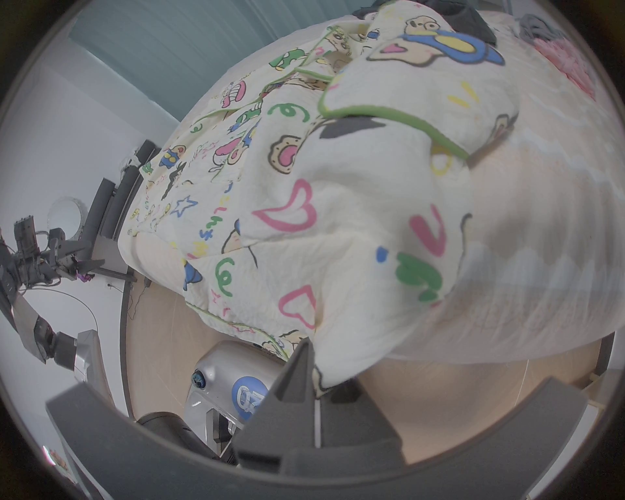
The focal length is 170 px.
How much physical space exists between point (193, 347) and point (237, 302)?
91.3cm

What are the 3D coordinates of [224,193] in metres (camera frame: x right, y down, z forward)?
(-0.059, -0.038, 0.104)

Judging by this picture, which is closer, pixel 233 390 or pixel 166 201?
pixel 166 201

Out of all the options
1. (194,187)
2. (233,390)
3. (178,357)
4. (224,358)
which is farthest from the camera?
(178,357)

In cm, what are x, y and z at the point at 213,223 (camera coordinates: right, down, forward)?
(-6.4, -1.7, 9.8)

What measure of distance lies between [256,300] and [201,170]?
0.427 feet

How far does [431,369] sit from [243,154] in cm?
56.8

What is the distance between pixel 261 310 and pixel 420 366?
1.580 feet

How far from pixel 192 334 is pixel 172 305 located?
1.082ft

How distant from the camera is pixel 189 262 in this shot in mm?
99

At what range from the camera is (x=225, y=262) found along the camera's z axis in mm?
91

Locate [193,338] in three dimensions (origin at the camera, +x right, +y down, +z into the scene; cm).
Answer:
(-60.0, 44.8, 68.1)

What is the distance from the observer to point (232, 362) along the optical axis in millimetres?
291

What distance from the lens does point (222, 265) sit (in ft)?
0.30

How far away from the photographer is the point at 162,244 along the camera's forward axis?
0.16 m

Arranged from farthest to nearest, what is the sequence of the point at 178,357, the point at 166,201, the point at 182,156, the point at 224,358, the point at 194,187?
1. the point at 178,357
2. the point at 224,358
3. the point at 182,156
4. the point at 166,201
5. the point at 194,187

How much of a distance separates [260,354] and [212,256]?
0.31 meters

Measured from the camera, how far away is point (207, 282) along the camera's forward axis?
4.29 inches

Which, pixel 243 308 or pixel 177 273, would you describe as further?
pixel 177 273

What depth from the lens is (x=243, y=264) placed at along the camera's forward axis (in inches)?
3.43

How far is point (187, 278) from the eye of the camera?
107 millimetres

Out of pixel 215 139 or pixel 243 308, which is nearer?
pixel 243 308

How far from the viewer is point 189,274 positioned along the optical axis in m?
0.11
